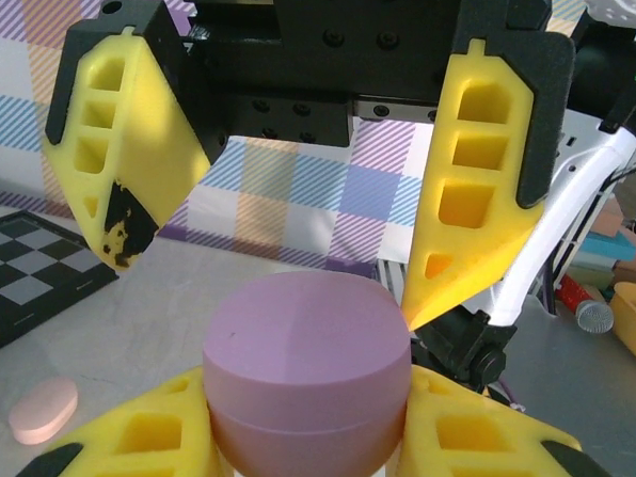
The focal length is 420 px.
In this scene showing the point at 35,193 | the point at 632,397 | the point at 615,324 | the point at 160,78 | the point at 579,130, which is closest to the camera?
the point at 160,78

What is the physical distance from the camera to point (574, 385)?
567 millimetres

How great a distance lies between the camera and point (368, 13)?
0.117 m

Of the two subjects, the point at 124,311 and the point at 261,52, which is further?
the point at 124,311

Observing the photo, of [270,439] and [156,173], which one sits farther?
[156,173]

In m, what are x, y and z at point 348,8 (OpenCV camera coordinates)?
(0.009, -0.065, 0.117)

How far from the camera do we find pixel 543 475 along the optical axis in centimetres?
5.4

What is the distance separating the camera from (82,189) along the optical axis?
0.110m

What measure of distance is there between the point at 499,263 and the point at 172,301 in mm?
526

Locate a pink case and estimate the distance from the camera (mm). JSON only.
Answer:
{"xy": [43, 409], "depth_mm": 358}

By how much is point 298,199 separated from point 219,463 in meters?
0.668

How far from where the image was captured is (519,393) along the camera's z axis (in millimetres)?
537

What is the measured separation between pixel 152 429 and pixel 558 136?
9.7cm

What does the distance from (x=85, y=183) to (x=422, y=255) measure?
0.290 feet

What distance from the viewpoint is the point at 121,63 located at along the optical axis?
11.5 cm

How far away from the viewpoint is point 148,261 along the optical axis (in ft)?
2.036

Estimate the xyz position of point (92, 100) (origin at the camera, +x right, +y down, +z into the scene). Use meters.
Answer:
(-0.062, -0.038, 0.113)

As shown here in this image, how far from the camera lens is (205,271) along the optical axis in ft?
2.070

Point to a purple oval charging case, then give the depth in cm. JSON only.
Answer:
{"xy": [306, 379], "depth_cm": 6.2}
